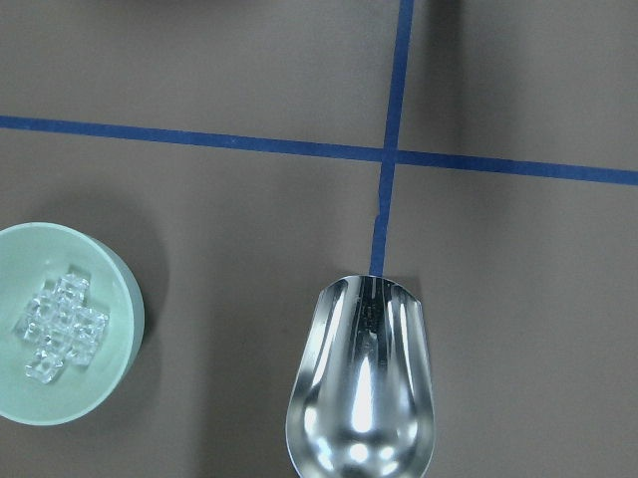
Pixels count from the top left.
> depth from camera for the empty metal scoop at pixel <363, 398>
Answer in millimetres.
306 mm
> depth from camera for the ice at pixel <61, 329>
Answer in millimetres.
360 mm
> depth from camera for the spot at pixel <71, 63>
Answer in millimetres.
367 mm
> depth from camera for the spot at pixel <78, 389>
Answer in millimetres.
345 mm
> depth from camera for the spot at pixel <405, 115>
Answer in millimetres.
341 mm
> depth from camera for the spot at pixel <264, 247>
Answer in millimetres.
351 mm
